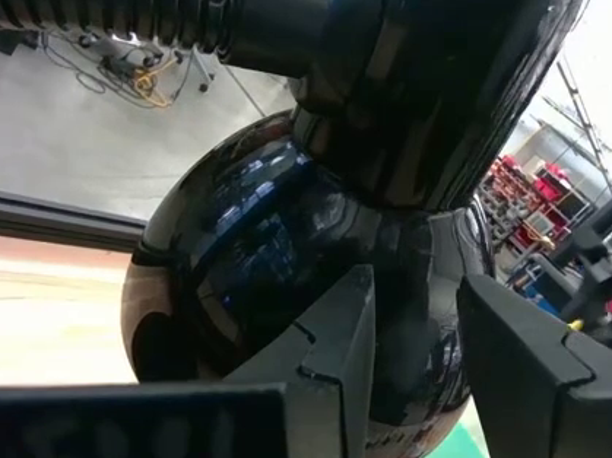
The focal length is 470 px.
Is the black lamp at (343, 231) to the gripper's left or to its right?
Left.

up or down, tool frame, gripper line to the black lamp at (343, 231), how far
Up: 0.011 metres.

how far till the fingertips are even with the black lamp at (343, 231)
0.007 metres.

